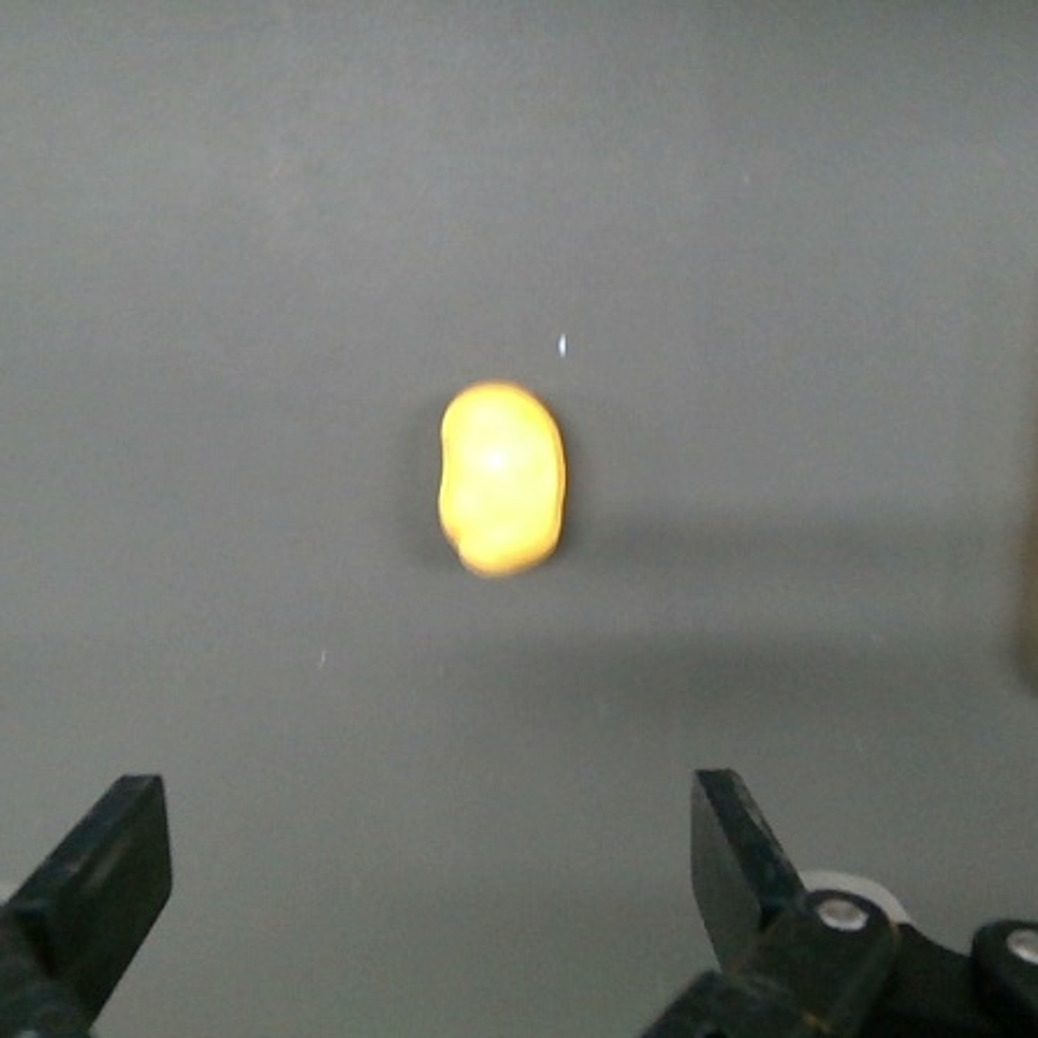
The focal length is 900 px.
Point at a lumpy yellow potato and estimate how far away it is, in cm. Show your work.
Location: (499, 503)
Edges: (501, 383), (501, 575)
Apparent size = 575 - 383 = 192 px
True size ≈ 9.7 cm
Distance = focal length × true size / apparent size = 900 × 9.7 / 192 = 45.5 cm
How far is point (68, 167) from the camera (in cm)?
46.7
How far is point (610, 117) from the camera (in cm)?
45.2
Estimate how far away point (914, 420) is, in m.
0.473
